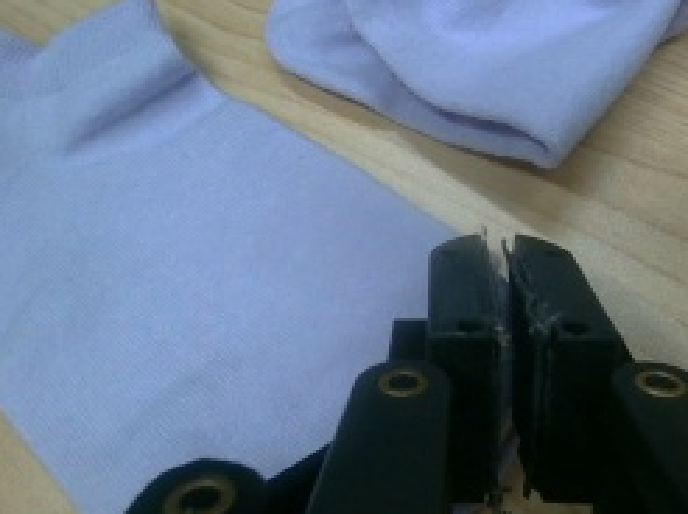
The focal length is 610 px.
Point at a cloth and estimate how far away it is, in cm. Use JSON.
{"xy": [166, 269], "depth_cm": 13.1}
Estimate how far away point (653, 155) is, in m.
0.128
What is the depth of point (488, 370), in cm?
7.6
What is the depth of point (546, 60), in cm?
12.2
